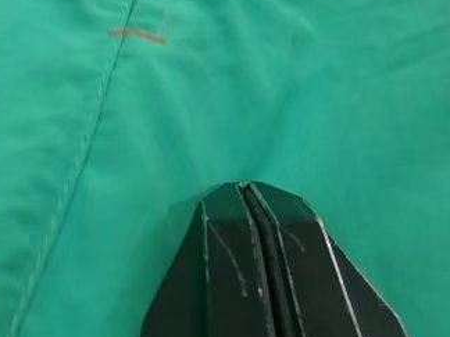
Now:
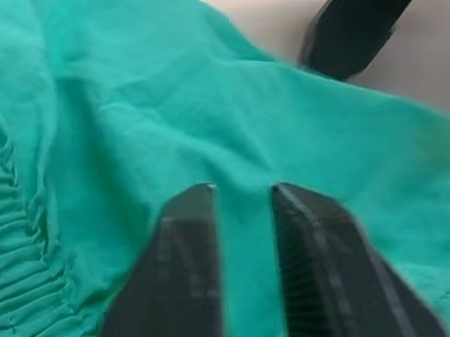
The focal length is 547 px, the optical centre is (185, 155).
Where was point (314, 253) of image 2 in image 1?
on the gripper
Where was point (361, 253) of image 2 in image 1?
on the gripper
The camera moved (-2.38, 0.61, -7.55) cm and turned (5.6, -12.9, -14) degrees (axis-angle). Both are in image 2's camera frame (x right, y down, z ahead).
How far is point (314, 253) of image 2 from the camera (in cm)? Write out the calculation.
In image 1: it moves with the camera, so can't triangulate
Estimated depth ≈ 7.1 cm
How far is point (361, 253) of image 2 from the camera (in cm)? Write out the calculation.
In image 1: it moves with the camera, so can't triangulate
Estimated depth ≈ 7.1 cm
